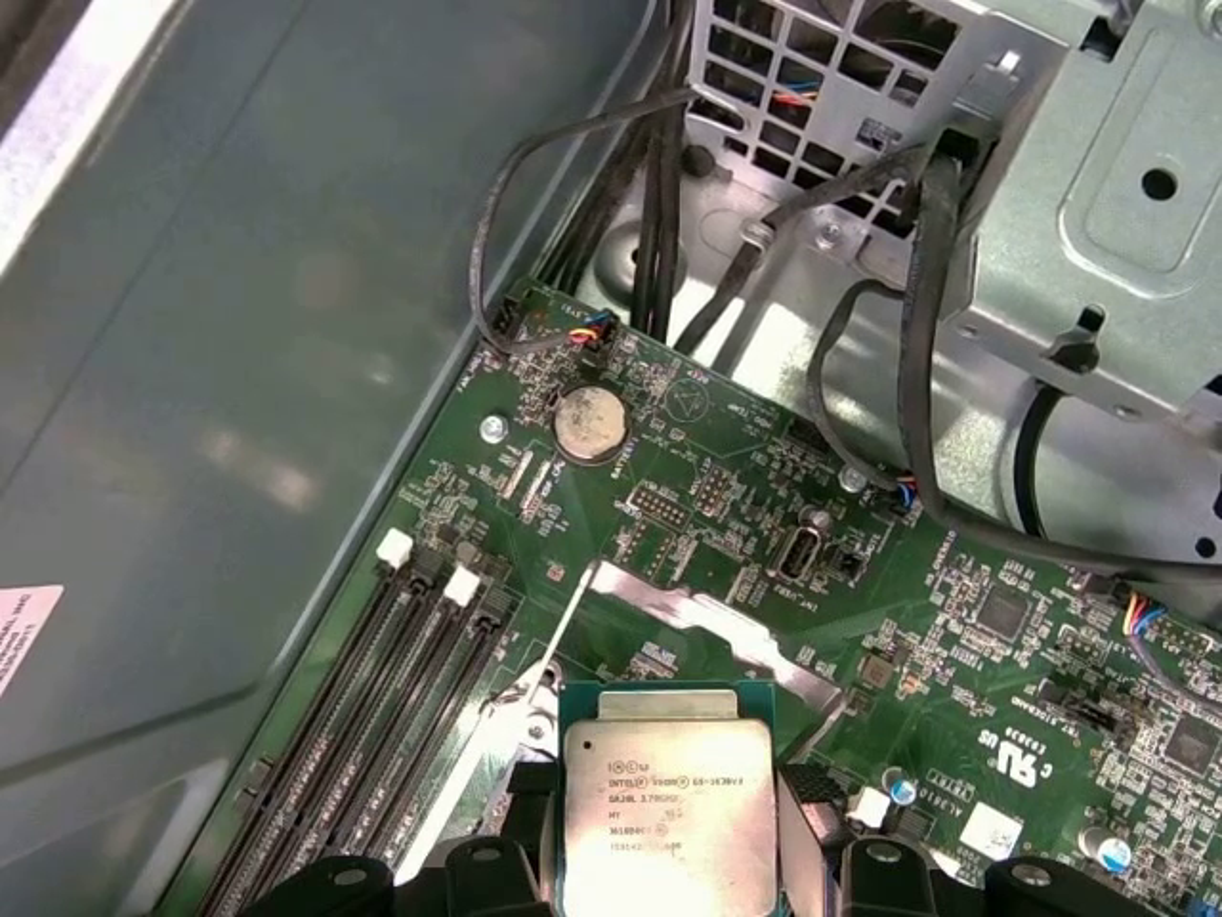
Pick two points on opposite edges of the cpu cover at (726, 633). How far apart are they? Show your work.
True size ~ 7.2 cm
Edge pixels: (602, 566), (839, 694)
Apparent size = sqrt((839 - 602)**2 + (694 - 566)**2) = 269 px
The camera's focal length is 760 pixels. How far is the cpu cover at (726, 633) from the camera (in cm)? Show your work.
Distance = focal length * true size / apparent size = 760 * 7.2 / 269 = 20.3 cm
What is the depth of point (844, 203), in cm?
22.0
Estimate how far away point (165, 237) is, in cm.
9.4
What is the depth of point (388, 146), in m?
0.13
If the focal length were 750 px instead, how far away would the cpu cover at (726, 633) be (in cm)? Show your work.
Distance = focal length * true size / apparent size = 750 * 7.2 / 269 = 20.1 cm
